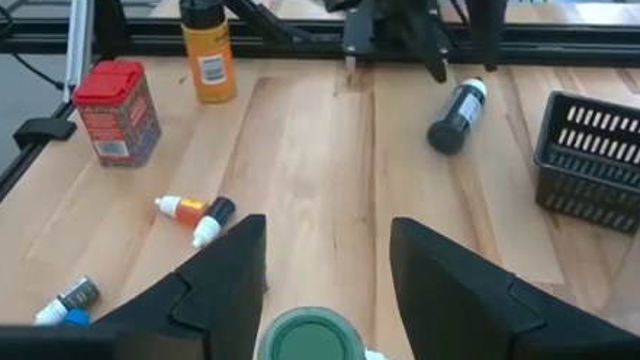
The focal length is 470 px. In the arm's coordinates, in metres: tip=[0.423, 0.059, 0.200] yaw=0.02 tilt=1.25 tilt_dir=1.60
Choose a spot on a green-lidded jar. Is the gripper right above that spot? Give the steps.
Green-lidded jar: pixel (312, 356)
Going straight down, the gripper lands: below the image
Offset right in the image ≈ -0.009 m
Offset up in the image ≈ 0.024 m
Image right, in the arm's axes = (cos(yaw), sin(yaw)) = (cos(0.02), sin(0.02)) = (1.000, 0.020)
Image up, in the arm's axes = (-sin(yaw), cos(yaw)) = (-0.020, 1.000)
Move = offset right × image right + offset up × image up = -0.009 × (1.000, 0.020) + 0.024 × (-0.020, 1.000) = (-0.009, 0.024) m
Goal = tip + move = (0.423, 0.059) + (-0.009, 0.024) = (0.414, 0.083) m
Length of the move = √((-0.009)² + 0.024²) = 0.026 m
Lined up (within 0.02 m)? 0.026 ≥ 0.02, so no
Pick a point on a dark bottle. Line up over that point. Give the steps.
Dark bottle: pixel (459, 118)
Going straight down, the gripper lands: below the image
Offset right in the image ≈ 0.136 m
Offset up in the image ≈ 0.290 m
Image right, in the arm's axes = (cos(yaw), sin(yaw)) = (cos(0.02), sin(0.02)) = (1.000, 0.020)
Image up, in the arm's axes = (-sin(yaw), cos(yaw)) = (-0.020, 1.000)
Move = offset right × image right + offset up × image up = 0.136 × (1.000, 0.020) + 0.290 × (-0.020, 1.000) = (0.130, 0.293) m
Goal = tip + move = (0.423, 0.059) + (0.130, 0.293) = (0.553, 0.352) m
Length of the move = √(0.130² + 0.293²) = 0.321 m
Lined up before the move (within 0.02 m)? 0.321 ≥ 0.02, so no
